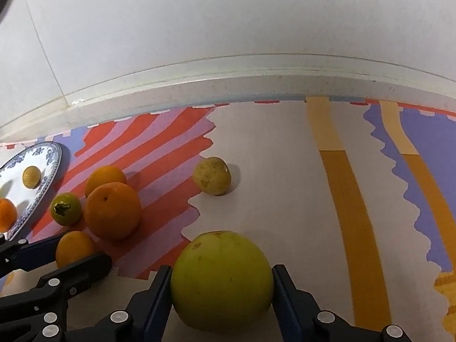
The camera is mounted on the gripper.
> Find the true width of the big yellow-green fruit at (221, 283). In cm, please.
It measures about 4.4 centimeters.
